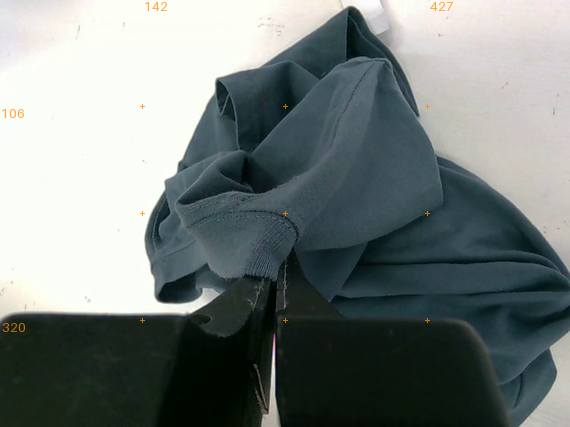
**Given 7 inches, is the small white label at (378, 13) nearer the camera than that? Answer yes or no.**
No

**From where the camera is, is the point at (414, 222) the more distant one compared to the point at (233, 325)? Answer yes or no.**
Yes

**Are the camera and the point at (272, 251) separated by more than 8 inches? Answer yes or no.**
No

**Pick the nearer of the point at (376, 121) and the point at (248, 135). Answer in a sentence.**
It's the point at (376, 121).

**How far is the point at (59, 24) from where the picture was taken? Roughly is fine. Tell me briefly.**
16 inches, roughly.

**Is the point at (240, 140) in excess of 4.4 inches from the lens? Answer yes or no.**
Yes

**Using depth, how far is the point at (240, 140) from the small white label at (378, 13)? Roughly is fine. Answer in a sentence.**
They're about 6 inches apart.

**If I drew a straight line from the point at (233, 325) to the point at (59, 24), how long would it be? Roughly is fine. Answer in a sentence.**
That's roughly 19 inches.

